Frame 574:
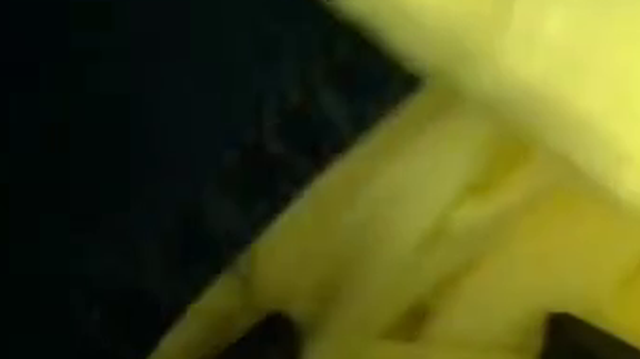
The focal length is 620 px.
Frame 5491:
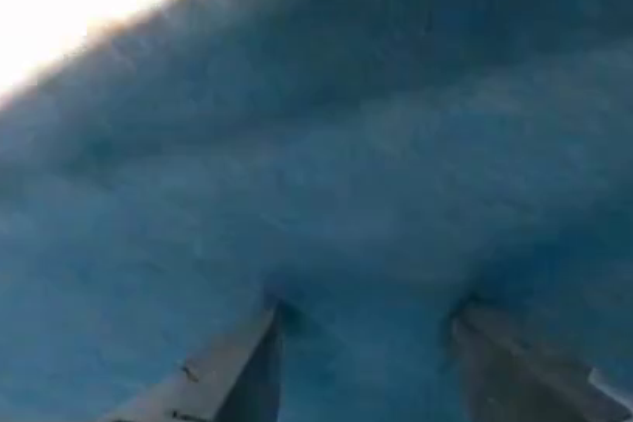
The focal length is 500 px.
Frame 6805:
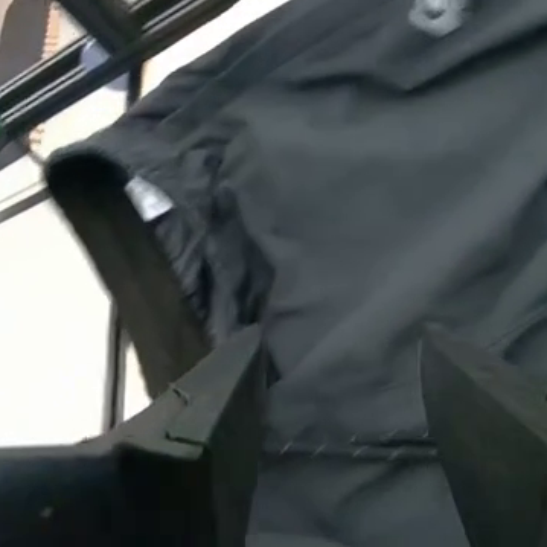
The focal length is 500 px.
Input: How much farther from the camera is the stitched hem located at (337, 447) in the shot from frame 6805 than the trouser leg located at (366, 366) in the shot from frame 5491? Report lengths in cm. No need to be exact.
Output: 11
